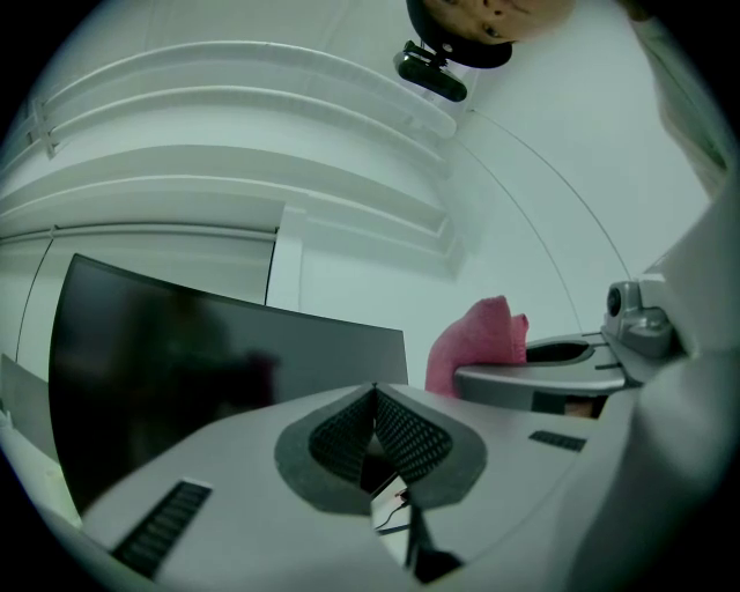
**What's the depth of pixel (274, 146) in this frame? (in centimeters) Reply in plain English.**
Close to 58.3cm.

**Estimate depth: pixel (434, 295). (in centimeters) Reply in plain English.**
Maybe 85.4cm.

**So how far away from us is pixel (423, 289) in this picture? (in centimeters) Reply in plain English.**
The camera is 83.3cm from pixel (423, 289).

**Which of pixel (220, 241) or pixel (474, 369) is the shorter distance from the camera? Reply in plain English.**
Pixel (474, 369) is in front.

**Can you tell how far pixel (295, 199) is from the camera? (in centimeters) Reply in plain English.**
About 65.5cm.

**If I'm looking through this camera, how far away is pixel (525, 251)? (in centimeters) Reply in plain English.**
Roughly 68.9cm.

